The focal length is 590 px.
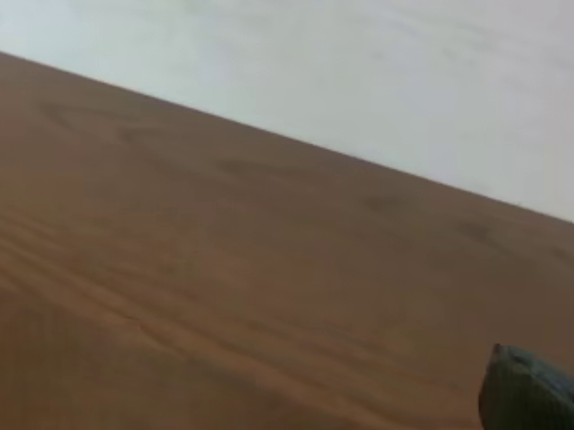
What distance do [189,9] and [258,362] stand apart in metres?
0.396

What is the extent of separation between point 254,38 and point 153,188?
211 millimetres

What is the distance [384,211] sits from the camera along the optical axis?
0.546m

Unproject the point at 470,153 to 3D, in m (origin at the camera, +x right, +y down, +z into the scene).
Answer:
(0.178, -0.061, 0.608)

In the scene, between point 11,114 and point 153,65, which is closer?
point 11,114

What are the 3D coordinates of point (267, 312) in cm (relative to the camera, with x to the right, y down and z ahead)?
(-1.4, 6.3, 38.8)

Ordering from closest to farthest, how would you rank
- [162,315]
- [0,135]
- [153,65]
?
[162,315] < [0,135] < [153,65]

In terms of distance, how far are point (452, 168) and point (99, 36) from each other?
0.403 metres

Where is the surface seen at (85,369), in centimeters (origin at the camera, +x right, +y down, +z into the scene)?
(-10.9, 8.4, 30.7)

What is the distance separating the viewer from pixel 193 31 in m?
0.603

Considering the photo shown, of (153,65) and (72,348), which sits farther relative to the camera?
(153,65)

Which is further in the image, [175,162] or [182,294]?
[175,162]

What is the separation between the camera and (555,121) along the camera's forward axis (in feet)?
1.900

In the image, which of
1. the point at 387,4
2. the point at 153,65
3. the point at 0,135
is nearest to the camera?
the point at 0,135

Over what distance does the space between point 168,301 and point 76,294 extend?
2.28 inches

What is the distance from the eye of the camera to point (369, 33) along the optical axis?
0.572m

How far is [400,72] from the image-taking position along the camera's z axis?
1.916ft

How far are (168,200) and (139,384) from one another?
0.191m

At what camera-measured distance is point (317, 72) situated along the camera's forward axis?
1.965 ft

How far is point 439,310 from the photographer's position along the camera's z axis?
1.449 feet

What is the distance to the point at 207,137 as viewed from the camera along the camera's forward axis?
1.939 ft

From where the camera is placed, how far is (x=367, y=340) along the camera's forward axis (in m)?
0.392

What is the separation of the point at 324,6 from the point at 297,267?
273 mm
